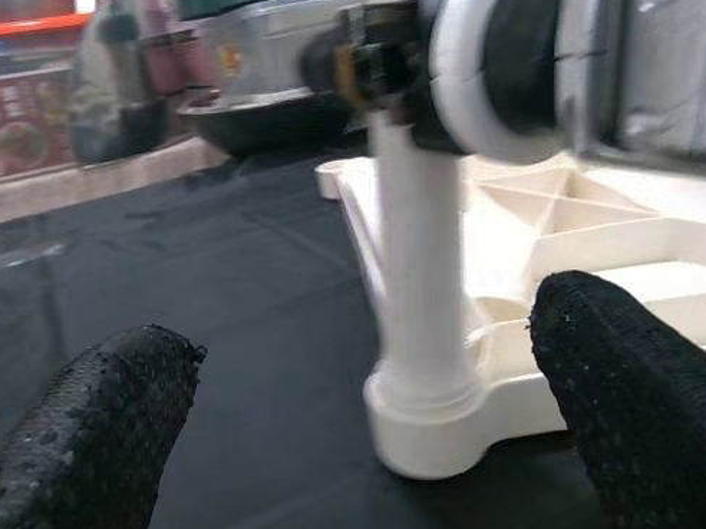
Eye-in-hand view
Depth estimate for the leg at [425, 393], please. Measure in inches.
Maybe 9.2 in.
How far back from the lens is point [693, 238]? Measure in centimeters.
Somewhere near 37.8 cm.
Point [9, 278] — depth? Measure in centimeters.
Somewhere near 55.3 cm.
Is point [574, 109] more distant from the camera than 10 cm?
yes
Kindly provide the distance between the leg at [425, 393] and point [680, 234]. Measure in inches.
Approximately 9.6 in.
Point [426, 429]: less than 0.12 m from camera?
no
